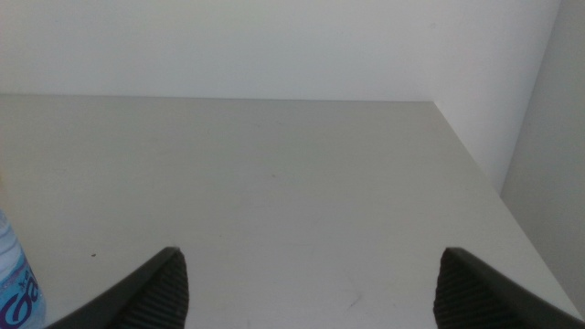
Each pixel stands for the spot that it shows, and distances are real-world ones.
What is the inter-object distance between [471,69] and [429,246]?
0.359 metres

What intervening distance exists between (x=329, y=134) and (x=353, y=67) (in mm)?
134

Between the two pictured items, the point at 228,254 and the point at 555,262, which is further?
the point at 555,262

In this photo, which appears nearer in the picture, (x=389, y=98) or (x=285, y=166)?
(x=285, y=166)

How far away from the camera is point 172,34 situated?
1.920 feet

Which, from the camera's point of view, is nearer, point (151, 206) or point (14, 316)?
point (14, 316)

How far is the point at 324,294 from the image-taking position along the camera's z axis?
312 mm

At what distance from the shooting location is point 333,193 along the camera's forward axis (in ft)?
1.395

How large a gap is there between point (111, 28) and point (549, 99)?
2.055 feet

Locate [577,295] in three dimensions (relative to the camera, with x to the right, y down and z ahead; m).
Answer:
(0.364, 0.169, 0.529)

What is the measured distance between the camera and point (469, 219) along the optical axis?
39.6 cm

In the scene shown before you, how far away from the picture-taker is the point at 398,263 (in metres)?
0.343

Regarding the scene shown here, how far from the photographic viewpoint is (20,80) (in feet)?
2.043

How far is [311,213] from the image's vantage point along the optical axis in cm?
39.6

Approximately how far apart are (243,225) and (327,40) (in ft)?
1.074

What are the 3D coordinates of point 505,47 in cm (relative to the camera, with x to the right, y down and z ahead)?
(30.6, -16.7, 59.8)

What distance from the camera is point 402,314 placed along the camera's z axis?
0.299 metres
